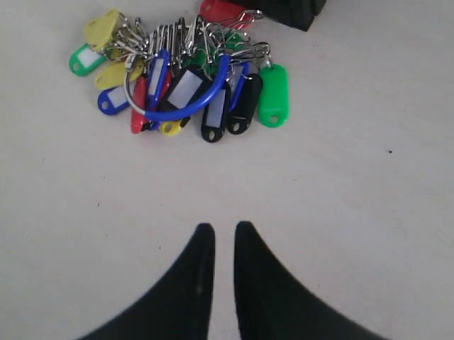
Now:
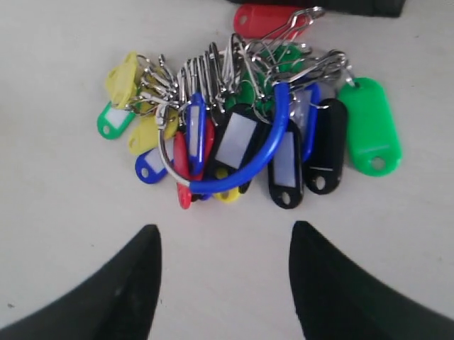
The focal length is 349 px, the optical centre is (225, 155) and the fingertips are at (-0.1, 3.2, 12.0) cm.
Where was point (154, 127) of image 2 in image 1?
[123, 70]
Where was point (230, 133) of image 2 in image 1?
[182, 83]
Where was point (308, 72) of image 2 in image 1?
[244, 52]
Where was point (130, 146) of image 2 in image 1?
[97, 82]
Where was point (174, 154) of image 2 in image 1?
[135, 93]
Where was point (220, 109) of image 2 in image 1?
[178, 65]
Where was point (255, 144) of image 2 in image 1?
[198, 95]
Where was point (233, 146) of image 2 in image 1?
[183, 93]
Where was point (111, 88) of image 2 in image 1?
[89, 33]
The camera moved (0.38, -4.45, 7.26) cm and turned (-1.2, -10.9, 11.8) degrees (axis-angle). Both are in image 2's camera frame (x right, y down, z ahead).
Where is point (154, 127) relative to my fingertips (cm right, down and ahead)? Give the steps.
Same point in image 1: (123, 70)
Lens distortion: small
Without the rotation = (123, 70) rotated by (1.2, 10.9, -11.8) degrees = (176, 81)
Disparity in y = 81 − 127 = -46 px
Pixels from centre = 81 − 155 = -74 px
Depth = (focal length × move down − pixels from centre × move ahead) ÷ disparity = (349 × (-4.45) − (-74) × 7.26) ÷ (-46) = (-1553.05 − (-537.24)) ÷ (-46) = -1015.81 ÷ (-46) = 22.1 cm
Right of the camera = (x − centre x) × depth ÷ focal length = (154 − 225) × 22.1 ÷ 349 = -4.5 cm
Down from the camera = (y − centre y) × depth ÷ focal length = (127 − 155) × 22.1 ÷ 349 = -1.8 cm
From the fingertips = (right, down, depth) − fingertips = (-4.5, -1.8, 22.1) − (-0.1, 3.2, 12.0) = (-4.4, -5.0, 10.1) cm
Between the fingers? no
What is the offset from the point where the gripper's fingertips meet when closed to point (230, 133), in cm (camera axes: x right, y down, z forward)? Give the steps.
Same point in image 1: (182, 83)
Lens distortion: small
Without the rotation = (182, 83) rotated by (1.2, 10.9, -11.8) degrees = (234, 80)
Disparity in y = 80 − 133 = -53 px
Pixels from centre = 80 − 155 = -75 px
Depth = (focal length × move down − pixels from centre × move ahead) ÷ disparity = (349 × (-4.45) − (-75) × 7.26) ÷ (-53) = (-1553.05 − (-544.5)) ÷ (-53) = -1008.55 ÷ (-53) = 19.0 cm
Right of the camera = (x − centre x) × depth ÷ focal length = (230 − 225) × 19.0 ÷ 349 = 0.3 cm
Down from the camera = (y − centre y) × depth ÷ focal length = (133 − 155) × 19.0 ÷ 349 = -1.2 cm
From the fingertips = (right, down, depth) − fingertips = (0.3, -1.2, 19.0) − (-0.1, 3.2, 12.0) = (0.4, -4.4, 7.0) cm
Between the fingers? no
